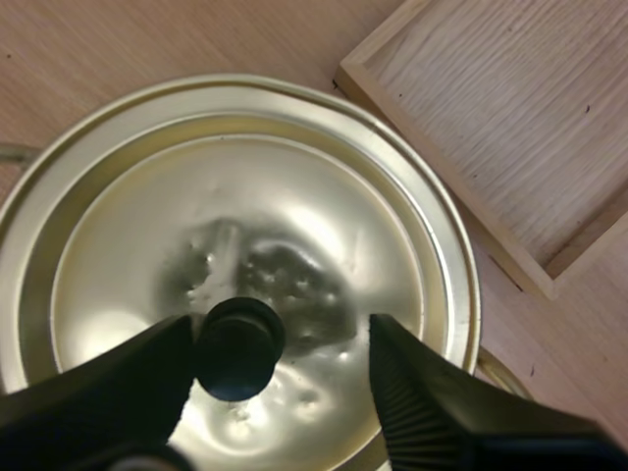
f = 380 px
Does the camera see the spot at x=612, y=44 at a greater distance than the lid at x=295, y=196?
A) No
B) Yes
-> B
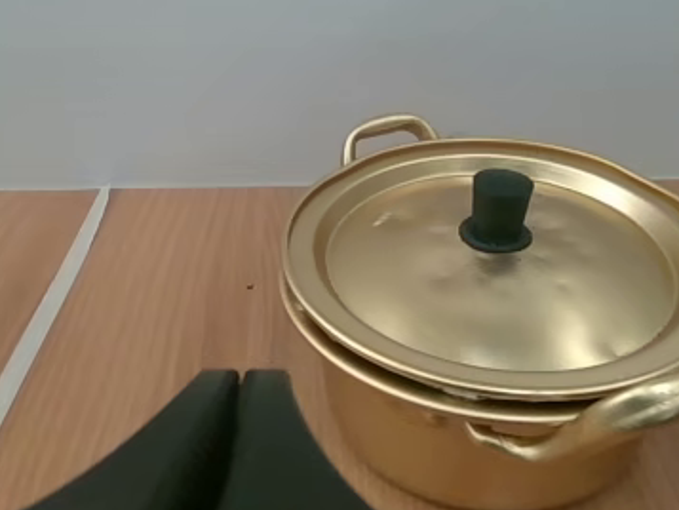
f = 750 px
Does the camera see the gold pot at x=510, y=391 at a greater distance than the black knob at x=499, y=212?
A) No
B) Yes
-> A
